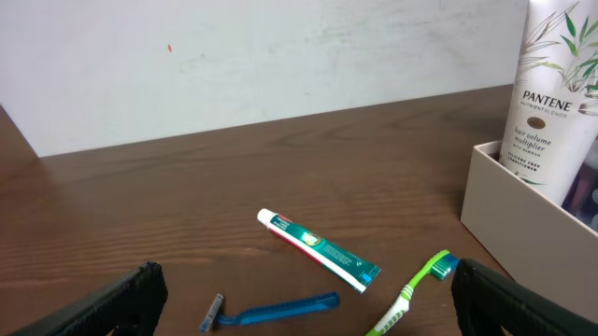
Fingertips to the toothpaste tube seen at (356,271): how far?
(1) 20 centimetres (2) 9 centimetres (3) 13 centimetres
(1) 20 centimetres
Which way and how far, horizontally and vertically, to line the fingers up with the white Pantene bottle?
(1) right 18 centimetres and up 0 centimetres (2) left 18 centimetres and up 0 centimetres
(1) right 18 centimetres and up 0 centimetres
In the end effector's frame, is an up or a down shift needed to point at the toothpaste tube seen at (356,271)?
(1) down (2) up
(1) down
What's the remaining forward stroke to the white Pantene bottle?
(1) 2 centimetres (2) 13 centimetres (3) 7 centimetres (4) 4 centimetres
(2) 13 centimetres
